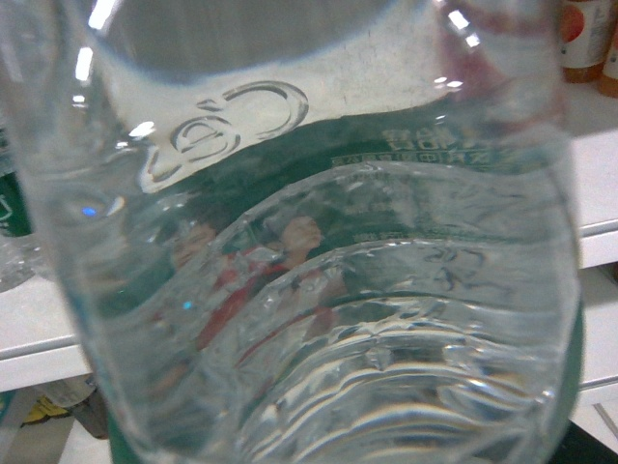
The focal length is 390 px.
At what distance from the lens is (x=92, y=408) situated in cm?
52.8

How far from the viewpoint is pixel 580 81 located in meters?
0.518

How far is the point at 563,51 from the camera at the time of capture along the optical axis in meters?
0.491

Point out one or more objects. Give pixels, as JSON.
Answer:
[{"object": "water", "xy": [319, 280]}]

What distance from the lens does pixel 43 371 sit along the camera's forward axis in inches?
12.46

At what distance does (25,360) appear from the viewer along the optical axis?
0.312 metres

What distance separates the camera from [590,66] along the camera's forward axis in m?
0.499

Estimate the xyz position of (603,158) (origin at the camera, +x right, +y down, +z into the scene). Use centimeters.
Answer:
(30.1, -8.7, 40.1)

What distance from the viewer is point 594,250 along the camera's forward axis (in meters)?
0.320

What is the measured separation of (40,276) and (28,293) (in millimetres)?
22

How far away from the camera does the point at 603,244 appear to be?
12.57 inches

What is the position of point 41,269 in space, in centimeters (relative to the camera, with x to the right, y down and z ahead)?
(-26.2, 2.7, 36.6)
